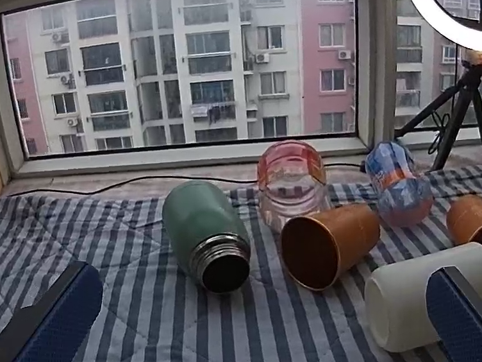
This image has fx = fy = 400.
Hey, how wide's the green flask? (in cm)
Around 7.2 cm, I'd say.

Estimate how far from the lens the copper cup near <321, 256> is. (in cm)
Maybe 37.8 cm.

